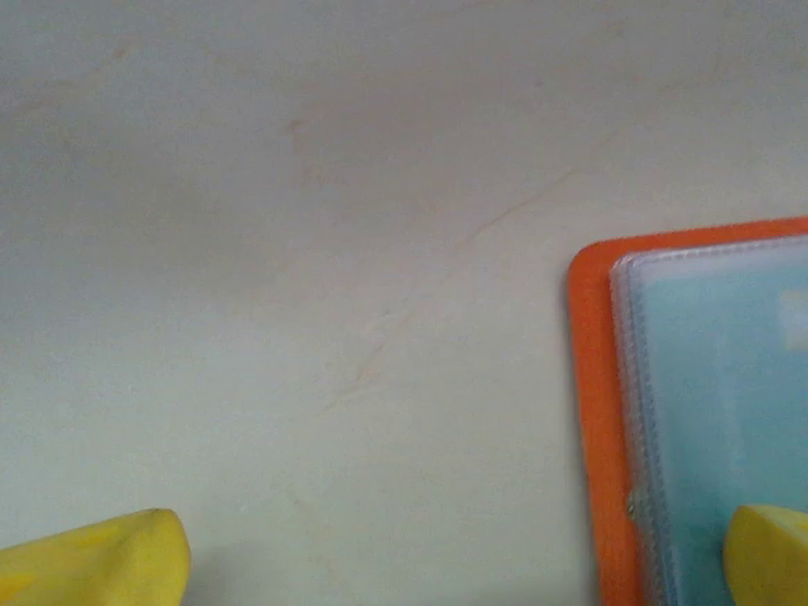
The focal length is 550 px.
Does the end effector have to travel left to line up with the teal credit card? Write 1 for yes and 0 for no.

0

How far off is the teal credit card from whoever took this picture? Roughly is fine. Use a full sentence.

The estimated depth of the teal credit card from the camera is 0.10 meters.

